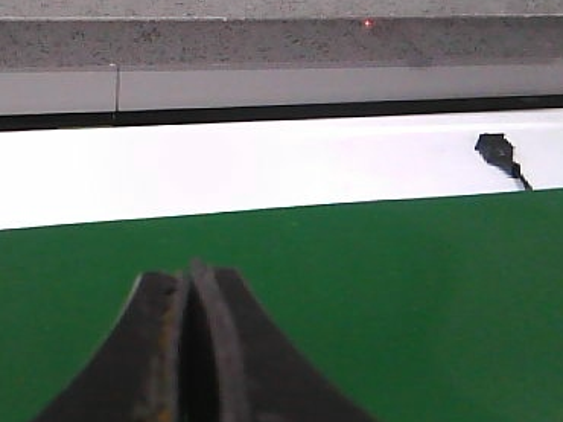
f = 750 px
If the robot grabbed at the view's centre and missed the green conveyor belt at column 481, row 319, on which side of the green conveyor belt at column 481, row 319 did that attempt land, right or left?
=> Left
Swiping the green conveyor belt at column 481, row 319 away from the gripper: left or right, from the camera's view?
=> Right
